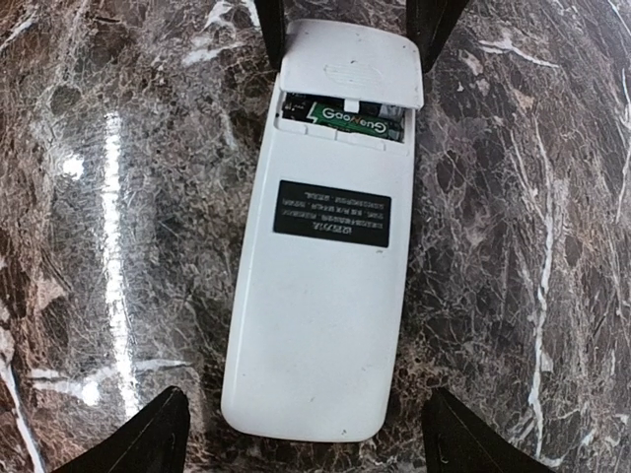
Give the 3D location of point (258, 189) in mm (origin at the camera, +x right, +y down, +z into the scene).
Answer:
(-15, -15, 104)

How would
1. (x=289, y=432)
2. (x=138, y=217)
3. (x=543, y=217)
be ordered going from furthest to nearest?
(x=543, y=217) > (x=138, y=217) > (x=289, y=432)

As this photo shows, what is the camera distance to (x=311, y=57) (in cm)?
10.3

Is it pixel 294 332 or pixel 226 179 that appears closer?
pixel 294 332

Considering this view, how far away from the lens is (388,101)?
0.103m

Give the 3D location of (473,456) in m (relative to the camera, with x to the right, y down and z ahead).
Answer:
(0.039, 0.051, 0.061)

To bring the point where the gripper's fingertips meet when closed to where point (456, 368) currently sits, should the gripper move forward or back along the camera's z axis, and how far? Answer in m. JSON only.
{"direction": "forward", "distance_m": 0.027}

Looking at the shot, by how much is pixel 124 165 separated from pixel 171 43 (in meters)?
0.061

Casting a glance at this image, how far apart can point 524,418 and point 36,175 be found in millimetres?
245

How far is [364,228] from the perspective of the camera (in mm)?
106

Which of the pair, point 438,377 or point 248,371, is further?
point 438,377

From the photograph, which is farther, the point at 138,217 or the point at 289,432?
the point at 138,217

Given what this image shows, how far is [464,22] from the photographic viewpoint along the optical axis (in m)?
0.152

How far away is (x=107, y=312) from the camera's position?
107 millimetres

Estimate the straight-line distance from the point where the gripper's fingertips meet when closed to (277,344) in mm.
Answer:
22

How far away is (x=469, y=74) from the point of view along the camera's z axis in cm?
14.5

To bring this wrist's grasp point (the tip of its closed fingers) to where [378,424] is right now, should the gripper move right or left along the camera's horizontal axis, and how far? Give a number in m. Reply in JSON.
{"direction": "right", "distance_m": 0.023}

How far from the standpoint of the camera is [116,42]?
0.124 m

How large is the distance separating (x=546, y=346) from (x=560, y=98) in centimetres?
14.6

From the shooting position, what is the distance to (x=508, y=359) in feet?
0.408

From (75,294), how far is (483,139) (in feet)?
0.611

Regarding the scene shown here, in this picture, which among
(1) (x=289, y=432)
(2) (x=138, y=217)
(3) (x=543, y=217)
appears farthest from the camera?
(3) (x=543, y=217)

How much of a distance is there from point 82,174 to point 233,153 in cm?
6.3

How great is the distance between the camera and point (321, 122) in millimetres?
110

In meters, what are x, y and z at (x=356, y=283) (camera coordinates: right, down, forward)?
(0.015, 0.014, 0.103)

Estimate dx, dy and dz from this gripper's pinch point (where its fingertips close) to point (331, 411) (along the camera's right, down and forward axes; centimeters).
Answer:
(0.8, 0.2, 0.2)

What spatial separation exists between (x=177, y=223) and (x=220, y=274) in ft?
0.080
